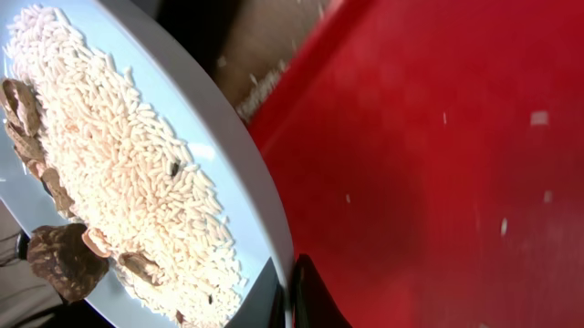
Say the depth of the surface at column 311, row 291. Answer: approx. 0.067 meters
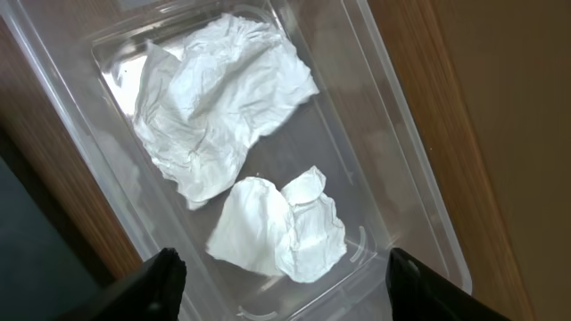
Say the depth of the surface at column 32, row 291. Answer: approx. 0.216 meters
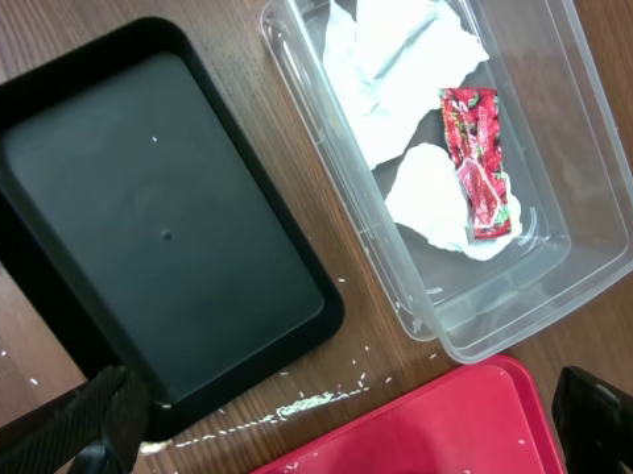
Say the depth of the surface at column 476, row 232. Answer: approx. 0.361 meters
